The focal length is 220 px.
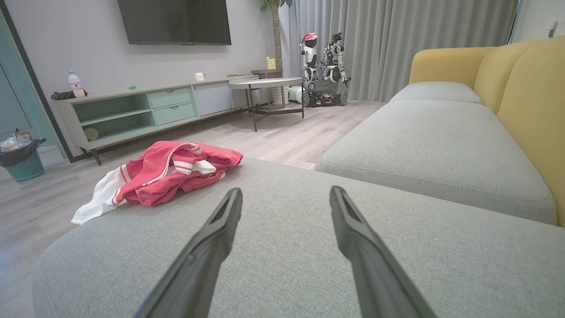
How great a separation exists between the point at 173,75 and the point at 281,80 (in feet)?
3.847

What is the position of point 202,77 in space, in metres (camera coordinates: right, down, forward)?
(-0.876, -1.088, 2.370)

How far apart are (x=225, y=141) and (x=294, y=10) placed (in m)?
3.016

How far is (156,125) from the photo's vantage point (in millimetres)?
1995

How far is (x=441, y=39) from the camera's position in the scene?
2.761 m

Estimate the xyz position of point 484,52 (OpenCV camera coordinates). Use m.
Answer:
(1.899, -1.173, 1.949)

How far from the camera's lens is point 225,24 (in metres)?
2.610

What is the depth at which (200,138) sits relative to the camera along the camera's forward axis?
2143 millimetres

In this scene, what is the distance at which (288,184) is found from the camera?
0.448 meters

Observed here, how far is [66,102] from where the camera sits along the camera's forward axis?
1.520m

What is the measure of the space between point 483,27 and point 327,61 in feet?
6.308

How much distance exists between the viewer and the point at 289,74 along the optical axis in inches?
157.49

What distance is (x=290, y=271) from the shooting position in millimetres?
253

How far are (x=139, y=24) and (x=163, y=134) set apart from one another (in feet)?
3.404

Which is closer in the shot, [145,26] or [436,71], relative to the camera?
[145,26]

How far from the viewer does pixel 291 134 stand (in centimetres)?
210.2

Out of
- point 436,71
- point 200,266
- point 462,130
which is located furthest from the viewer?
point 436,71

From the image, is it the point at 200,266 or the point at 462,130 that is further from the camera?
the point at 462,130

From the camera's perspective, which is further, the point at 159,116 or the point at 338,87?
the point at 338,87

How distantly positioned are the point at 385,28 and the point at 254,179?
11.980 ft

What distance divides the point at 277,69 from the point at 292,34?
1.210 meters

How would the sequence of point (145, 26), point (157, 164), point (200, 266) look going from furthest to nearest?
point (145, 26)
point (157, 164)
point (200, 266)

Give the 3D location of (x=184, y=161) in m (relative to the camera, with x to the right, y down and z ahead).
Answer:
(-0.188, -0.028, 0.415)
